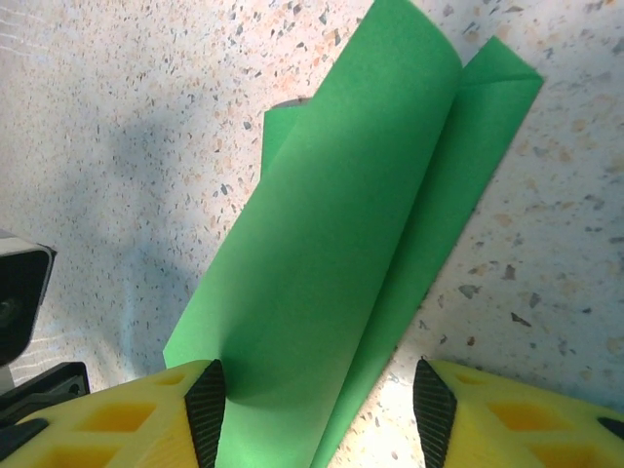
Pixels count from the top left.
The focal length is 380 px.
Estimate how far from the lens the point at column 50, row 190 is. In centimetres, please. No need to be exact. ~31 cm.
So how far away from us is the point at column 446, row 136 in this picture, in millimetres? ~85 mm.
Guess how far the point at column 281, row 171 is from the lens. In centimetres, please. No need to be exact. ~9 cm.
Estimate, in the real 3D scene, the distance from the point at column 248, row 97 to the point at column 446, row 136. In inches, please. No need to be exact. ~3 in.
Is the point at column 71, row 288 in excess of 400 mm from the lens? No.
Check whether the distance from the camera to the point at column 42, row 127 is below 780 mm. Yes.
